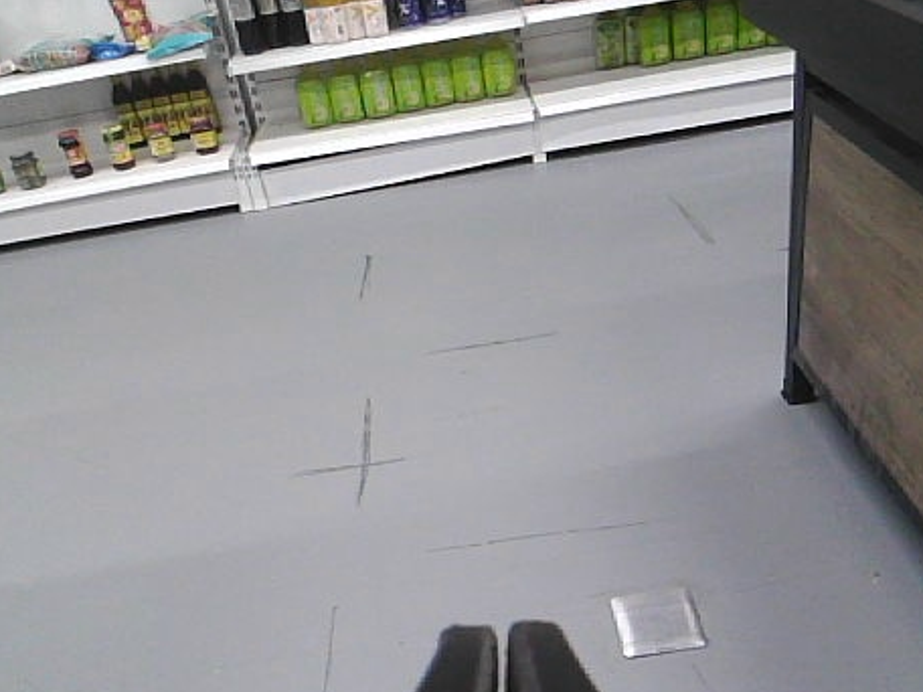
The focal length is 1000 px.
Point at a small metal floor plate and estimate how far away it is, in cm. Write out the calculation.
Pixel: (658, 620)
Endpoints: (616, 629), (700, 615)
Size in the image = √((700 - 616)² + (629 - 615)²) = 85 px
True size ≈ 12.1 cm
Distance = focal length · true size / size in the image = 1000 · 12.1 / 85 = 142.4 cm
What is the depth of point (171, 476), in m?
1.94
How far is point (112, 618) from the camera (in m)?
1.61
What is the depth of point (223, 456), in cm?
197.4
